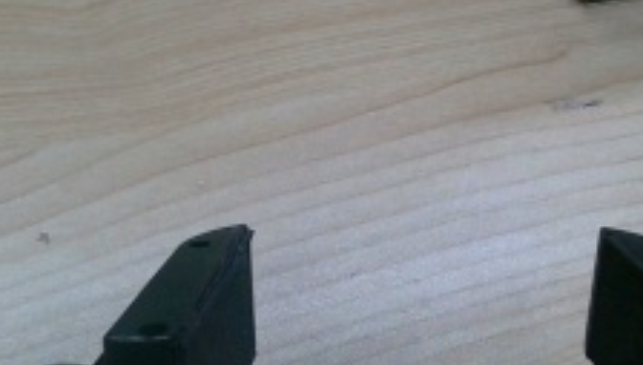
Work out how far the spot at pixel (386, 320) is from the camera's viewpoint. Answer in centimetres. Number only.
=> 14.1
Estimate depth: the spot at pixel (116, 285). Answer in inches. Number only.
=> 5.5
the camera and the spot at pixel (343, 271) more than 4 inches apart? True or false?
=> True
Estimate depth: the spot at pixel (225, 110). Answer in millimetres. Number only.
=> 172
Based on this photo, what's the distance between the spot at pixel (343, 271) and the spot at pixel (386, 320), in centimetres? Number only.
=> 1.6
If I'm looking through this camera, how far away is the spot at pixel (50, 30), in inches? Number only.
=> 7.2
